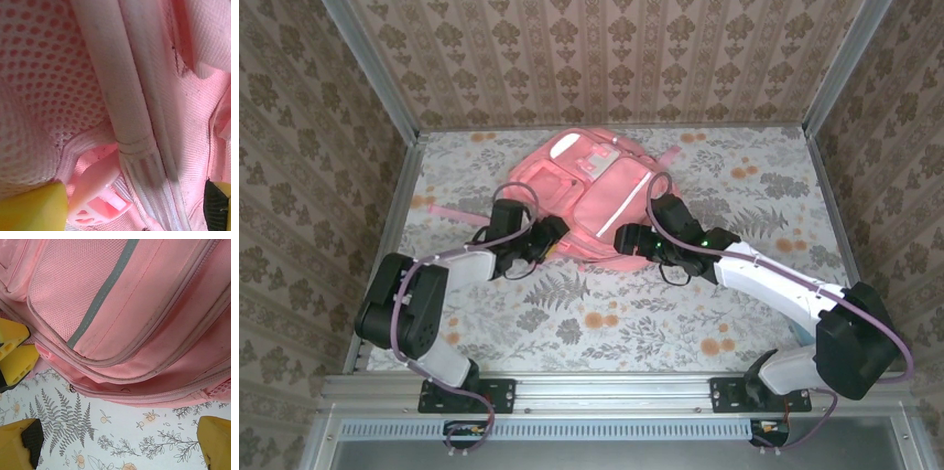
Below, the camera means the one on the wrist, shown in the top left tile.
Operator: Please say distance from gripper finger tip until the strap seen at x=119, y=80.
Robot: I'd put it at 4.8 centimetres.
